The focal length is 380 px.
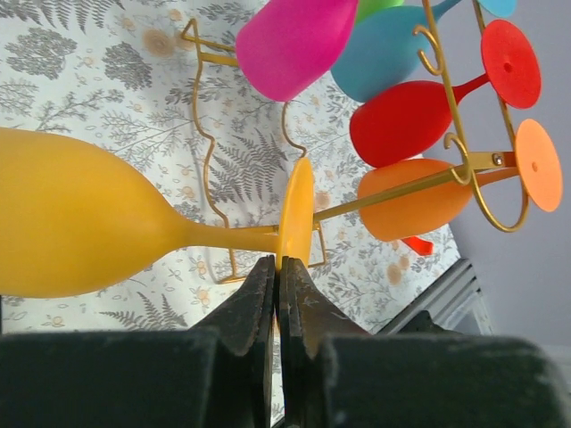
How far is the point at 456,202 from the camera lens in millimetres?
353

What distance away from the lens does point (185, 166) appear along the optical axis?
0.495 m

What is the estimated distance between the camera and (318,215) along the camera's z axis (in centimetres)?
43.5

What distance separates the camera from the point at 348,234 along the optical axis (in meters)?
0.647

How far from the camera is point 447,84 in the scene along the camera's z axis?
0.861 feet

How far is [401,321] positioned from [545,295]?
1.103 feet

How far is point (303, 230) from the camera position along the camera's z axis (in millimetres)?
177

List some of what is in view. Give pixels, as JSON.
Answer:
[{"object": "yellow wine glass", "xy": [33, 224]}]

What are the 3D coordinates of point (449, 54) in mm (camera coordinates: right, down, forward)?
(321, -313, 749)

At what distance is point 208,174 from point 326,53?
247mm

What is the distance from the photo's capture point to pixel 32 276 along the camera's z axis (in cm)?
15.5

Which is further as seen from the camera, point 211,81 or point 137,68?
point 211,81

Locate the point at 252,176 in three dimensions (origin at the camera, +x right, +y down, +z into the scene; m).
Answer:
(-0.047, -0.053, 0.555)

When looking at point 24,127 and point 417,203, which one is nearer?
point 417,203

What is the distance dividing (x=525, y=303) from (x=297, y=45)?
0.768m

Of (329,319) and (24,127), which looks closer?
(329,319)

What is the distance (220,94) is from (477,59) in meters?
0.498

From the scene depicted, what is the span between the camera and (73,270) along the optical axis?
15.8 cm
